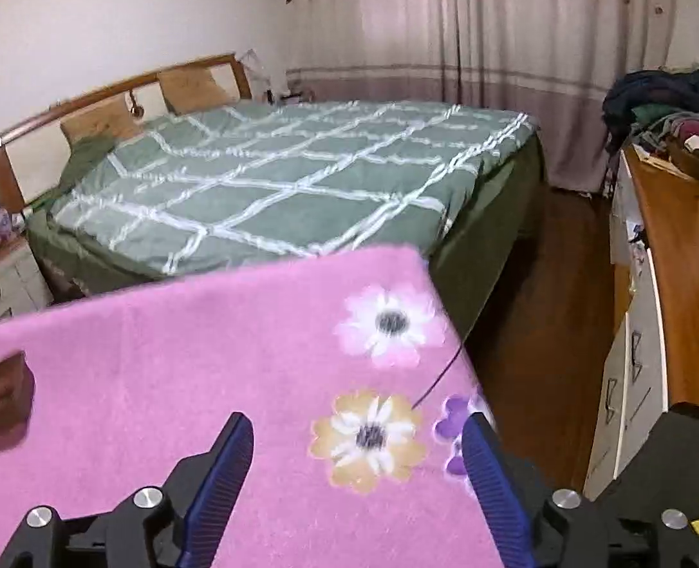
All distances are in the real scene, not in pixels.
Prompt: What is the direct line distance between point (20,378) and point (178,543)? Answer in a sentence.
Response: Point (178,543) lies at a distance from point (20,378) of about 0.29 metres.

Prompt: Along the viewing direction, how far away is point (178,543)? Tell me briefly.
Response: Point (178,543) has a depth from the camera of 0.06 metres.

Prompt: So how far away from us is point (539,305) in this picture? Tell me briefly.
Response: In camera coordinates, point (539,305) has a depth of 1.49 metres.

Prompt: Find the depth of point (20,378). Tell me briefly.
Response: The distance between the lens and point (20,378) is 0.23 metres.

